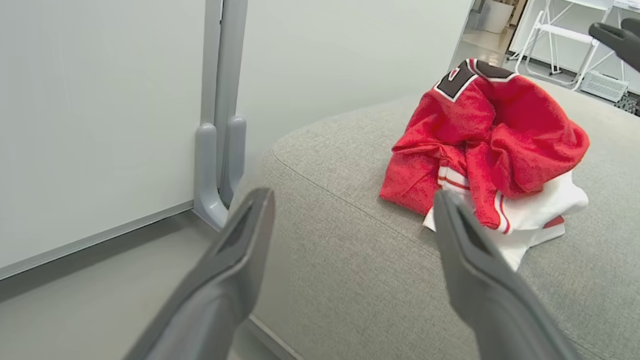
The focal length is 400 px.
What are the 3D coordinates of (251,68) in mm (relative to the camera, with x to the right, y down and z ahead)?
(-124, -206, 746)

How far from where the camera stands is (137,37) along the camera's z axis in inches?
22.07

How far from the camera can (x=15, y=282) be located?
0.634 metres

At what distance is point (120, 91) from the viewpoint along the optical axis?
578 mm

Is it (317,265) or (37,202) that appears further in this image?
(37,202)

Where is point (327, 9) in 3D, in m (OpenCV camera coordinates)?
(0.018, -0.352, 0.822)

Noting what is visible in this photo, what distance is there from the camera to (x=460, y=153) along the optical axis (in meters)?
0.384

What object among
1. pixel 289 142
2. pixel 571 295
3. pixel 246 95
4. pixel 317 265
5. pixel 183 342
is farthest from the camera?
pixel 246 95

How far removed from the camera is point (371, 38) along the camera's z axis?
98.9 centimetres

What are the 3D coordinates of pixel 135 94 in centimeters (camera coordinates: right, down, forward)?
(-26.9, -12.6, 59.7)

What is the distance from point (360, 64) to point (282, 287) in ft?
2.285

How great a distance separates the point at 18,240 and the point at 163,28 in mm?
359

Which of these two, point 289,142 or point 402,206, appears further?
point 289,142

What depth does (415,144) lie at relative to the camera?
0.397 metres

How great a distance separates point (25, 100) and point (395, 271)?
48.1cm

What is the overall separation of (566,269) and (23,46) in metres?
0.624

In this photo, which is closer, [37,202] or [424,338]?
[424,338]

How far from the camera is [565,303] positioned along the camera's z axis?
32.9 cm

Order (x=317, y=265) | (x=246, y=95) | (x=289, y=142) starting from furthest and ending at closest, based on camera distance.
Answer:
(x=246, y=95)
(x=289, y=142)
(x=317, y=265)

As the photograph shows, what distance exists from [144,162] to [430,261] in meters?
0.498

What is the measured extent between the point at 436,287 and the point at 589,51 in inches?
139.88

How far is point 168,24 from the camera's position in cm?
58.6

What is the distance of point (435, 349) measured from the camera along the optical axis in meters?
0.355
